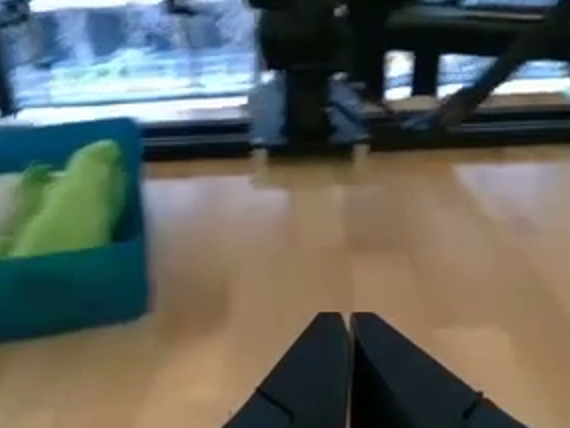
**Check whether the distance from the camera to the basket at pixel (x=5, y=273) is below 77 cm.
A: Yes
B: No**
A

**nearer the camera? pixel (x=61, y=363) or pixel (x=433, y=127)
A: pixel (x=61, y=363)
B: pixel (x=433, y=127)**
A

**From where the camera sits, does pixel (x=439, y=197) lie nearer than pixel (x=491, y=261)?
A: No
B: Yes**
A

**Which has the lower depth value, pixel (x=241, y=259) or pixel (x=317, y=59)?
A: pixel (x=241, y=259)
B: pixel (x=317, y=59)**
A

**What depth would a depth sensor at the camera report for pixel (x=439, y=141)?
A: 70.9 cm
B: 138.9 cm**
A

